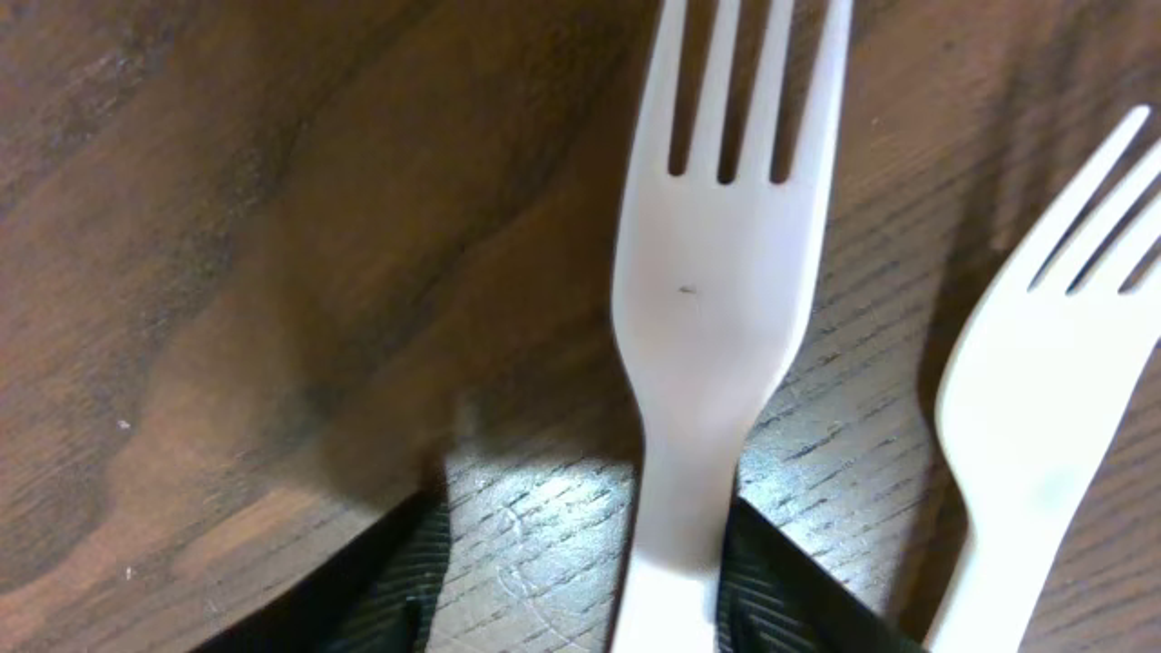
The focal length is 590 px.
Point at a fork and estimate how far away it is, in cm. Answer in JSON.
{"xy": [719, 242], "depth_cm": 7.8}
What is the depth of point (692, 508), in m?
0.092
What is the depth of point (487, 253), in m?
0.081
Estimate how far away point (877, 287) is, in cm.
8.2
